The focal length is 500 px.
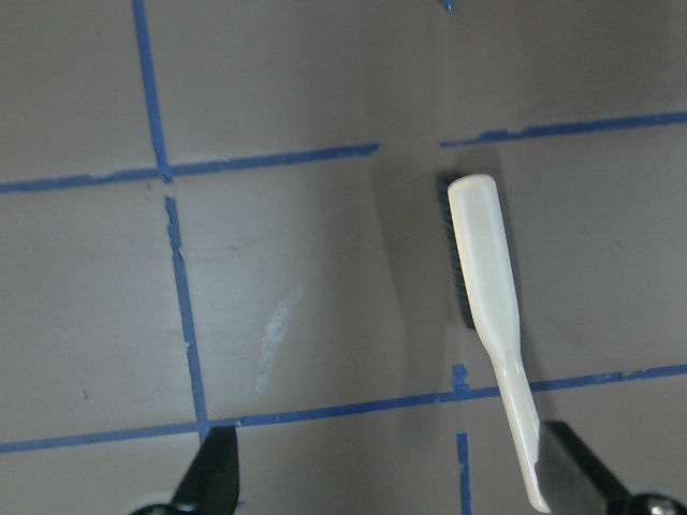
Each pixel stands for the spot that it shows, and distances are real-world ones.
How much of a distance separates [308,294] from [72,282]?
208 mm

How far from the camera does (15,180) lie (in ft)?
1.387

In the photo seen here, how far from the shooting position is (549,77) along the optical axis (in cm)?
42.5

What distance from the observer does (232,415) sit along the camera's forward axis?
46.4 centimetres

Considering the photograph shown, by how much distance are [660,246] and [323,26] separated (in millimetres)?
357

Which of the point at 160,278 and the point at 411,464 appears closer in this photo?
the point at 160,278

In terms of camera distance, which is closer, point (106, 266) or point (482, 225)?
point (482, 225)

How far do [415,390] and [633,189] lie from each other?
26.7 centimetres

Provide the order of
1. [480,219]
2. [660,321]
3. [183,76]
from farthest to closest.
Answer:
[660,321]
[183,76]
[480,219]

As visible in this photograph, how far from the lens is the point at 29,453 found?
0.463 metres

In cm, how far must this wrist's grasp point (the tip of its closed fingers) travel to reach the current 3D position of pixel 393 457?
34.4

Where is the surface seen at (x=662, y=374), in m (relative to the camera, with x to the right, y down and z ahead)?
(0.301, 0.110, 0.473)

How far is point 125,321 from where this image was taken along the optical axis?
44.6cm

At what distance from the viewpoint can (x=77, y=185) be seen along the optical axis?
42.5 centimetres

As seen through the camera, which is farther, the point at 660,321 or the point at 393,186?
the point at 660,321

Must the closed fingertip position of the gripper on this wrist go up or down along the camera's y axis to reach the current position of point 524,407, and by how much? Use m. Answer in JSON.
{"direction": "down", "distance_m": 0.067}

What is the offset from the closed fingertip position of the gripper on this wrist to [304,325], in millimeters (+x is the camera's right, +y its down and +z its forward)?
(-51, 3, 292)

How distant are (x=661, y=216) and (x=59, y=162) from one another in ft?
1.739

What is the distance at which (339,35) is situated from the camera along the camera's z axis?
41.4 centimetres

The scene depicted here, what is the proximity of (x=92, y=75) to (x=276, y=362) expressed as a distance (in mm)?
290

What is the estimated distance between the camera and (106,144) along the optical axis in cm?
42.1

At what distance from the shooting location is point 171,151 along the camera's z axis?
42.4 cm

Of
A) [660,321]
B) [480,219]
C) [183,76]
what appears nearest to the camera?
[480,219]

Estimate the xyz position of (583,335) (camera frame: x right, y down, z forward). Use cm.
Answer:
(22.1, 7.1, 46.3)

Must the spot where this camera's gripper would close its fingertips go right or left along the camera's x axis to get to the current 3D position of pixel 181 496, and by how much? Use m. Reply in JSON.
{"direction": "left", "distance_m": 0.049}

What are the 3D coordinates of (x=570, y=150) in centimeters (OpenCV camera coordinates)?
(19.6, -9.5, 43.6)

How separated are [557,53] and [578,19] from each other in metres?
0.031
